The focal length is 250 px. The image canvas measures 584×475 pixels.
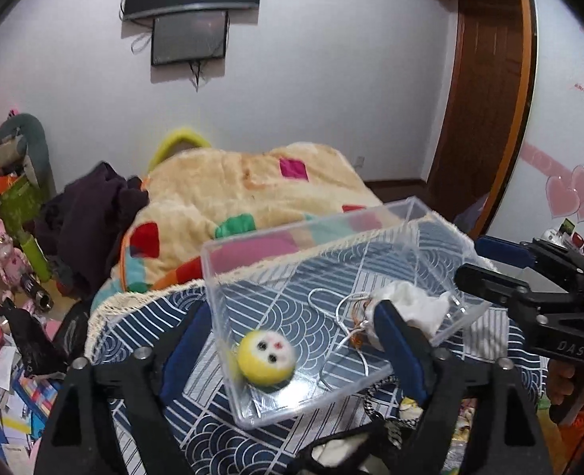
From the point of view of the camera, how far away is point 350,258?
1.001 feet

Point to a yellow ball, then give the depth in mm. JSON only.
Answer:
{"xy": [267, 360], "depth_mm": 171}

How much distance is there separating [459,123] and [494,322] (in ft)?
7.133

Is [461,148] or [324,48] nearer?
[324,48]

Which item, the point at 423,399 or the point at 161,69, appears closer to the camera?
the point at 423,399

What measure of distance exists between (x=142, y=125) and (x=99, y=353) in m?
1.334

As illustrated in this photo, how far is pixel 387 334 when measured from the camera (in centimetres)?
9.6

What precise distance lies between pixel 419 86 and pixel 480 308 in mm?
2145

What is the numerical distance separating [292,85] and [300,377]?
152.3 cm

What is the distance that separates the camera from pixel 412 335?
85mm

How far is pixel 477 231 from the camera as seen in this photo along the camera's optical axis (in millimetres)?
1141

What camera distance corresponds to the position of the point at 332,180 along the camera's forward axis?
0.744m

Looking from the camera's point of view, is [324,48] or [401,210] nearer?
[401,210]

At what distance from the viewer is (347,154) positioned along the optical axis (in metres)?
1.755

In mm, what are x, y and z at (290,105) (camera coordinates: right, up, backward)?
(-12, 821, -1370)

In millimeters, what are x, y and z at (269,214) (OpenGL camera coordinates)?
(-51, 52, -553)

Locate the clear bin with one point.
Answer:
[420,221]

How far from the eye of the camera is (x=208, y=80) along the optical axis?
3.596 feet

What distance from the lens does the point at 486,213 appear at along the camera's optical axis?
106.1 centimetres
